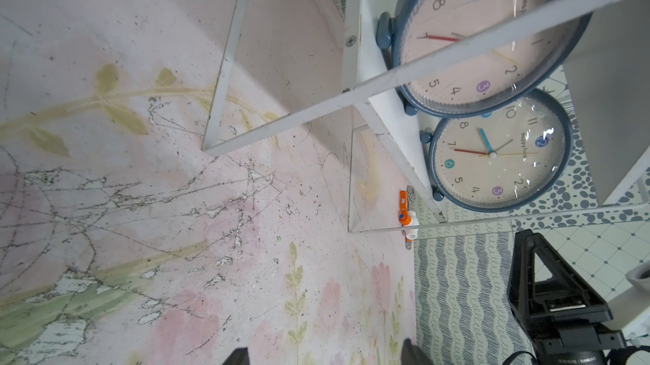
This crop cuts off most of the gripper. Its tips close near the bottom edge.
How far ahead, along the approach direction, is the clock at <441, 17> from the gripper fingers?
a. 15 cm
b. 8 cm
a.
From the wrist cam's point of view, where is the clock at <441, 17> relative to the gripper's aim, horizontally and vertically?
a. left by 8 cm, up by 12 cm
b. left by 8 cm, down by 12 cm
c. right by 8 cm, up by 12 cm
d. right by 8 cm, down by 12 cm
c.
